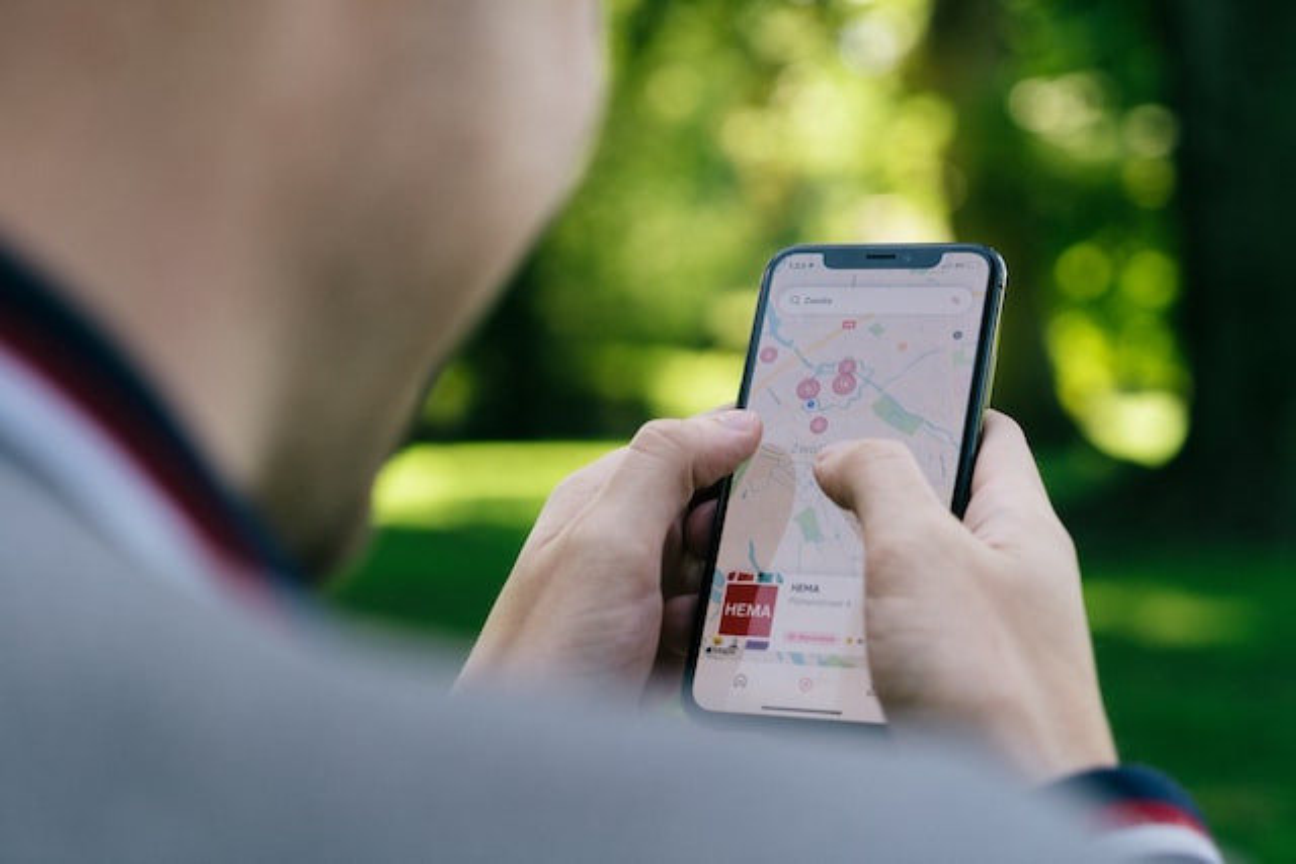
| longest side of the smartphone at (811, 401) | 147 millimeters. |
| depth to the smartphone at (811, 401) | 826 millimeters. |
| width of the smartphone at (811, 401) | 71 millimeters. |
